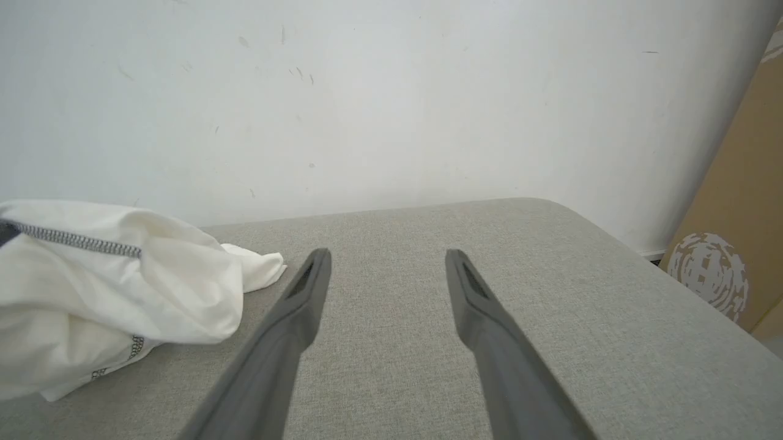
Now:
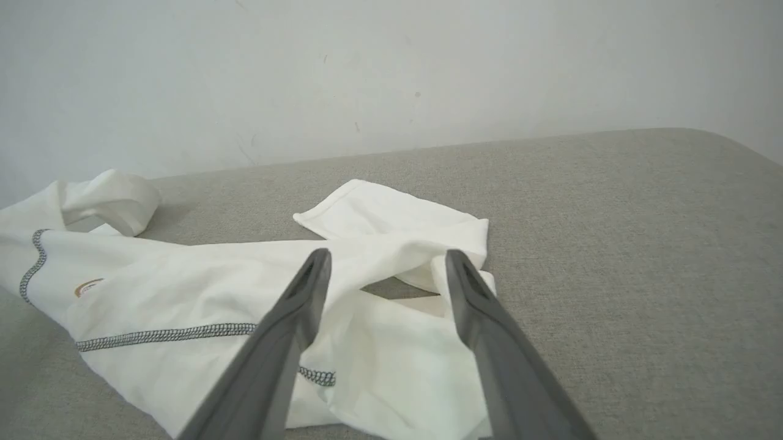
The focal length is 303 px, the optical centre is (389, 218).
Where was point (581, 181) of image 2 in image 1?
[440, 249]
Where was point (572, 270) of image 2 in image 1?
[420, 335]
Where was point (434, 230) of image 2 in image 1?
hidden
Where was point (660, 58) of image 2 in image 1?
[509, 143]
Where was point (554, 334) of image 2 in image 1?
[396, 402]
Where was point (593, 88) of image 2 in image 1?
[462, 164]
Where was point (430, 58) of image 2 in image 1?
[321, 134]
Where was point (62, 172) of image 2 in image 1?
out of view
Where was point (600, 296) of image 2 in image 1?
[440, 358]
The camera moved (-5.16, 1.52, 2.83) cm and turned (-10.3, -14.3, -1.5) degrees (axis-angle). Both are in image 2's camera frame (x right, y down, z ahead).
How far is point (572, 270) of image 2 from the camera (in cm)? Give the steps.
In image 1: (420, 335)
Lens distortion: small
With the camera's turn undone = (420, 335) rotated by (10.3, 14.3, 1.5) degrees = (494, 282)
Shift in x = 494 − 572 = -78 px
Pixels from centre = 494 − 389 = 105 px
Depth = (focal length × move right − pixels from centre × move ahead) ÷ shift = (303 × (-5.16) − 105 × 2.83) ÷ (-78) = (-1563.48 − 297.15) ÷ (-78) = -1860.63 ÷ (-78) = 23.9 cm
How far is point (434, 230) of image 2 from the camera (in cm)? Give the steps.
In image 1: hidden, so can't triangulate
Depth by eye ≈ 27.2 cm
